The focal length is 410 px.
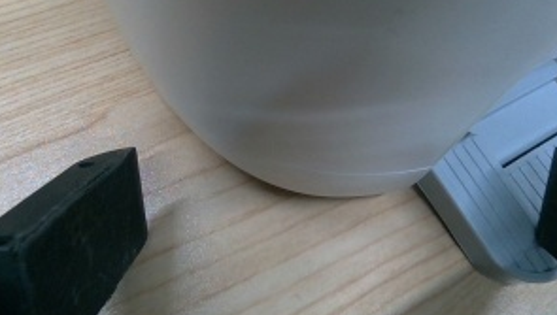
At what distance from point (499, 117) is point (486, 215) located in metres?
0.028

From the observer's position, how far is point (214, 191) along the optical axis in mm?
110

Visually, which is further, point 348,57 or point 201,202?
point 201,202

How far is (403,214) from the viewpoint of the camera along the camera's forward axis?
11.0 cm

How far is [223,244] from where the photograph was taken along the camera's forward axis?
0.341ft

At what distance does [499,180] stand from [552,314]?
36mm

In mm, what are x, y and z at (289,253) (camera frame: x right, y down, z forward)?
(3, 24, 104)

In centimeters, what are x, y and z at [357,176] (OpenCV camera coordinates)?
(1.8, 0.4, 9.0)

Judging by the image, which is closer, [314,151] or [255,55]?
[255,55]

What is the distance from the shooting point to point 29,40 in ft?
0.416

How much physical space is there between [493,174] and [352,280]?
0.045 metres

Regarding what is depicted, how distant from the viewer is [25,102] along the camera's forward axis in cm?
11.8

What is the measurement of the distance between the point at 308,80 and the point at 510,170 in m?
0.068

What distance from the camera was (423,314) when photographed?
100 millimetres

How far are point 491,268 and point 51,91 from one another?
0.419ft

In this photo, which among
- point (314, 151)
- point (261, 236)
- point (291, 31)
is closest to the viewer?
point (291, 31)

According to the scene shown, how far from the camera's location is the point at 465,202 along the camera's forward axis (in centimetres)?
9.9

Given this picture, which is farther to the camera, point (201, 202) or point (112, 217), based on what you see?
point (201, 202)

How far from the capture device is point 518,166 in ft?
0.334

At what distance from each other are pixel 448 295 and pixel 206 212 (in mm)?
64

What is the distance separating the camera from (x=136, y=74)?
0.407 ft

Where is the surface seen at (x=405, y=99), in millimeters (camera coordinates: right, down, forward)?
(20, -9, 65)

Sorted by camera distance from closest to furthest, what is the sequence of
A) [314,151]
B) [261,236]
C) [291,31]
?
[291,31], [314,151], [261,236]
